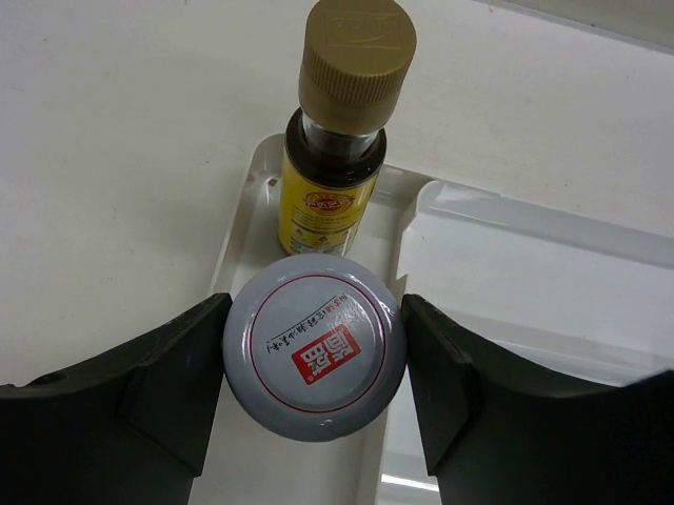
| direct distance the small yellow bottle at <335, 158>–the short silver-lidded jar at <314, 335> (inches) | 2.3 |
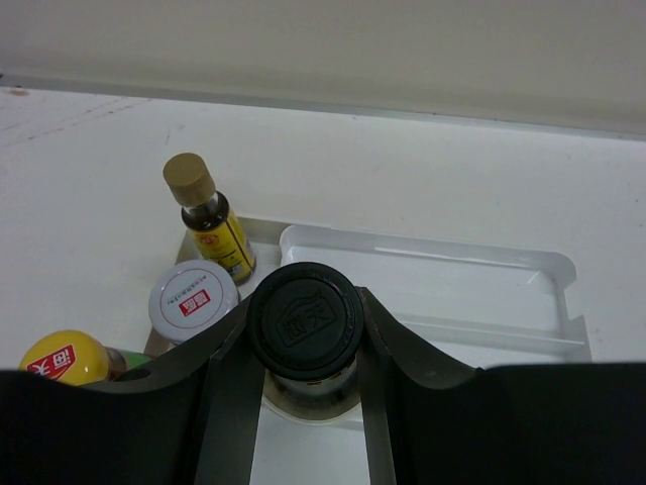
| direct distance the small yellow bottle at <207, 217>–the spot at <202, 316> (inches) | 2.8 |
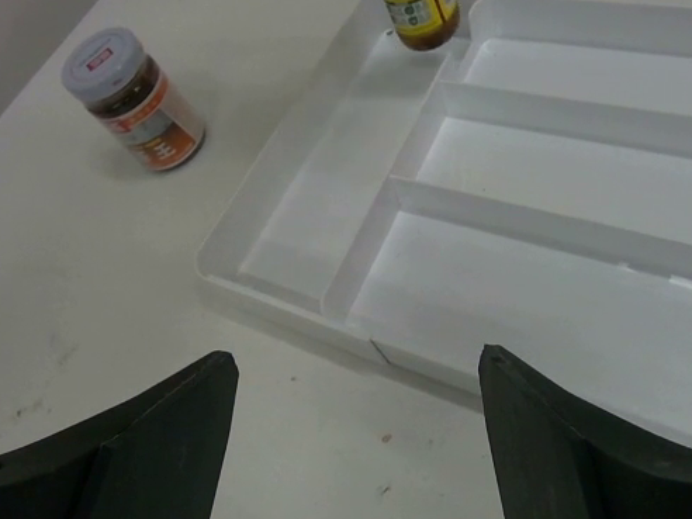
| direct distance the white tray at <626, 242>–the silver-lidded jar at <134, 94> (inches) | 13.4 |
